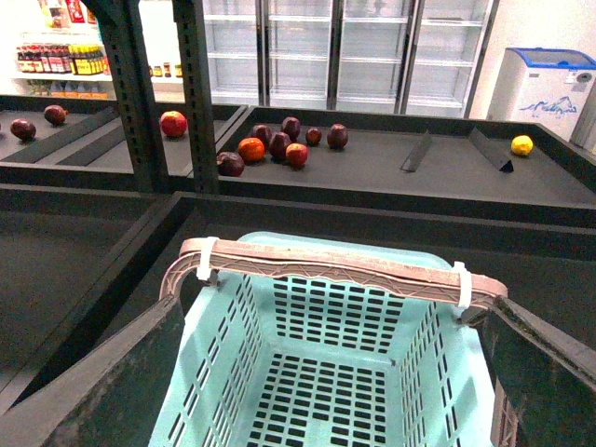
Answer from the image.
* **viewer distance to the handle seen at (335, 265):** 28.8 centimeters.
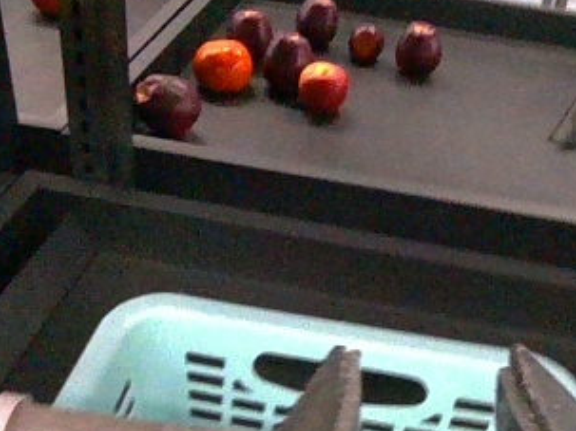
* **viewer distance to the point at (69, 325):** 73.4 centimeters.
